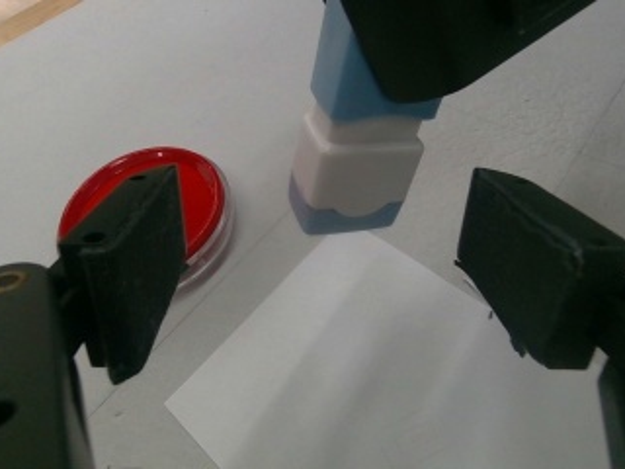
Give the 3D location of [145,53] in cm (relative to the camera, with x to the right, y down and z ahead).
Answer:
(-11.7, -12.6, 28.8)

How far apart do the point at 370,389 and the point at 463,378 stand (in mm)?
32

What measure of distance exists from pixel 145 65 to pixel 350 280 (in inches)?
8.42

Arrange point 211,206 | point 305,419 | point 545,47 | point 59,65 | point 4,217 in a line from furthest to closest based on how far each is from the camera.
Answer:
point 59,65, point 545,47, point 4,217, point 211,206, point 305,419

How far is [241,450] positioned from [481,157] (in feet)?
0.536

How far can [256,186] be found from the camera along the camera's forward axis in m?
0.206

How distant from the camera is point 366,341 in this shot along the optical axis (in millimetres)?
157

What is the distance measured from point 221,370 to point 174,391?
18mm

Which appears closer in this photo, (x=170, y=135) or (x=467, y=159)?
(x=467, y=159)

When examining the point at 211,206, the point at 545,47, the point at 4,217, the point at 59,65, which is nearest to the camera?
the point at 211,206

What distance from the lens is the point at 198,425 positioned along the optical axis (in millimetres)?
145

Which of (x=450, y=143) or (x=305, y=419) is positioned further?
(x=450, y=143)

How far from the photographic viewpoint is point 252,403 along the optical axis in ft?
0.484

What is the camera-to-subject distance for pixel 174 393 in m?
0.152

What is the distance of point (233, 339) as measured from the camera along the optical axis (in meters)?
0.162

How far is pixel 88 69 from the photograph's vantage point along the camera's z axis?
28.4 cm

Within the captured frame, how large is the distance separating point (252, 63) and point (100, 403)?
0.211 metres

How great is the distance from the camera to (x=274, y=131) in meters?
0.228

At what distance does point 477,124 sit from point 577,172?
5.1 cm

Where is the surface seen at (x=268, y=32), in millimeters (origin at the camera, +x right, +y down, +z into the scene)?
(-30, -139, 288)

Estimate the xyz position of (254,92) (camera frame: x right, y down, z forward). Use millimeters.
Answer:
(-34, -84, 250)

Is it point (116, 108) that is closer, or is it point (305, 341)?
point (305, 341)

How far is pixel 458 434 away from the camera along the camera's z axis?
0.449ft
